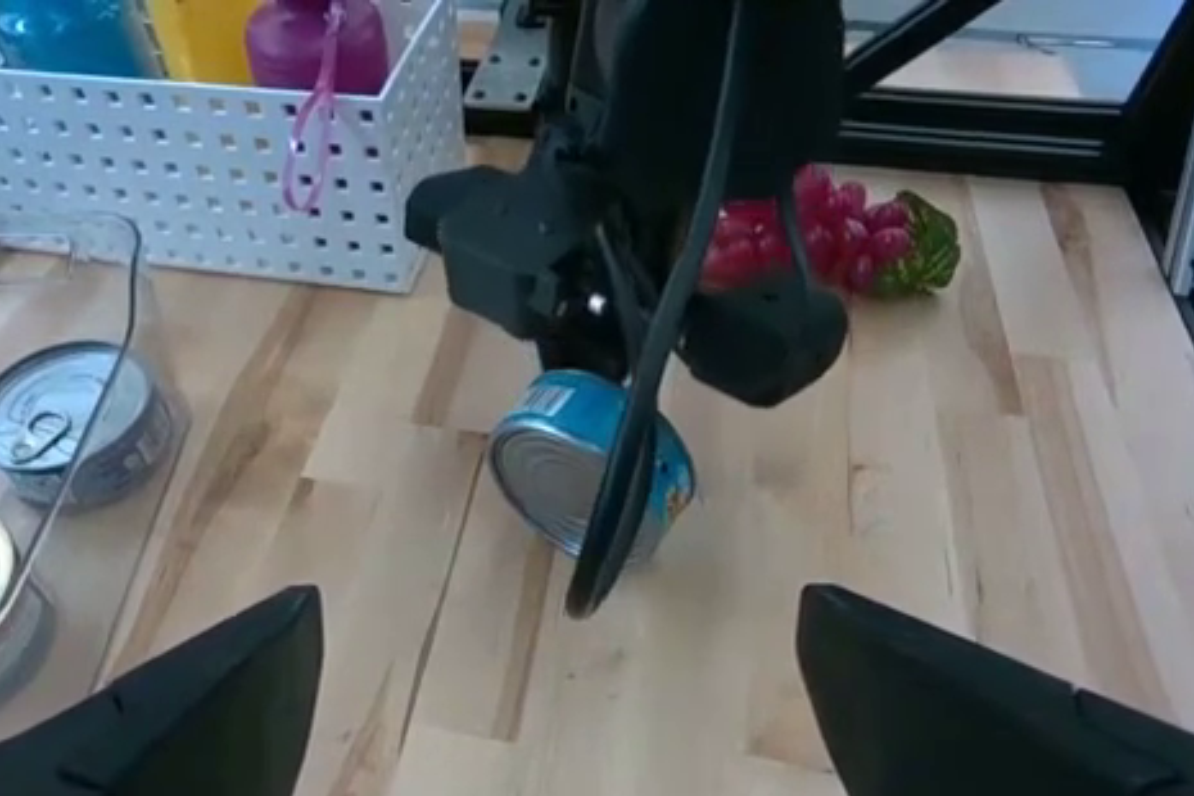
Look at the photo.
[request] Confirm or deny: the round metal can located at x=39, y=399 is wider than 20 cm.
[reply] nope
